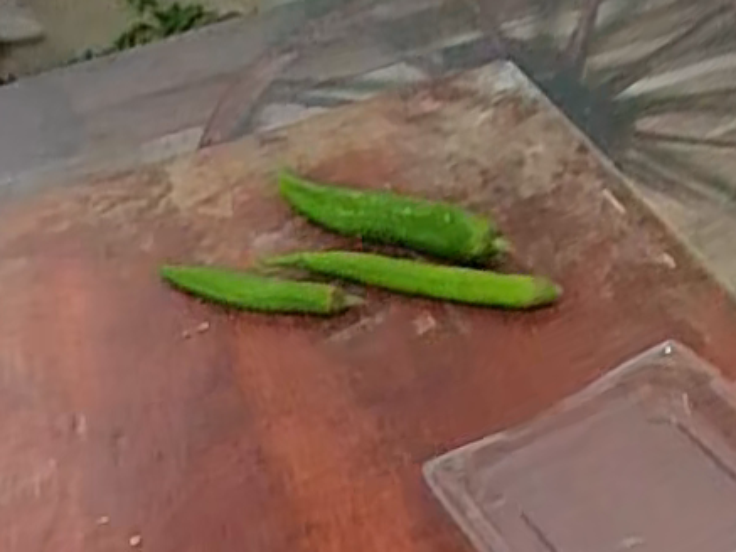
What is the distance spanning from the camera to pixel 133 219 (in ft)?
2.076

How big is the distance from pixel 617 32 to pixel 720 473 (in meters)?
0.445

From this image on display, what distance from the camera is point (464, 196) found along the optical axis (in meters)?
0.603

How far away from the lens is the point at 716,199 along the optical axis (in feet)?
1.928

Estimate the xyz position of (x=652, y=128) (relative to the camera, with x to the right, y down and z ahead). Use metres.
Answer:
(0.184, -0.095, 0.652)

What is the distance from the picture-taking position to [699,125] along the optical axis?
654 millimetres

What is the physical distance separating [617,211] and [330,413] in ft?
0.689

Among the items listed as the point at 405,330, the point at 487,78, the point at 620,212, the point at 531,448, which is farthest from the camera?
the point at 487,78

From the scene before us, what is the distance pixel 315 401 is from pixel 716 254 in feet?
0.767

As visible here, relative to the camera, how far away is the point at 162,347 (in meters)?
0.532

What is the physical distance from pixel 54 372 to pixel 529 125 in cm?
33.0

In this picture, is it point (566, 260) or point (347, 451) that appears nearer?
point (347, 451)

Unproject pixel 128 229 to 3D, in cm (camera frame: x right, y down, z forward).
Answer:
(-14.5, -2.8, 62.4)

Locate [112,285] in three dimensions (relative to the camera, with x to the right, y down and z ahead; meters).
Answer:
(-0.143, 0.005, 0.577)

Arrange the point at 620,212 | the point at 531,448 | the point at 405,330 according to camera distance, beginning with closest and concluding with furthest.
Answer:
the point at 531,448 < the point at 405,330 < the point at 620,212

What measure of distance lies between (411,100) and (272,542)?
0.374 metres

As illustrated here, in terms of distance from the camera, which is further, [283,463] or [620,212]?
[620,212]

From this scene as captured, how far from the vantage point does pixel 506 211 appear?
59.5cm

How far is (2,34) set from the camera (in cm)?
222.3

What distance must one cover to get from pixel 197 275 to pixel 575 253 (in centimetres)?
20.6

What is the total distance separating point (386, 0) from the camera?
0.853 meters

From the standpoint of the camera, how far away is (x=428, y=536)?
1.383ft
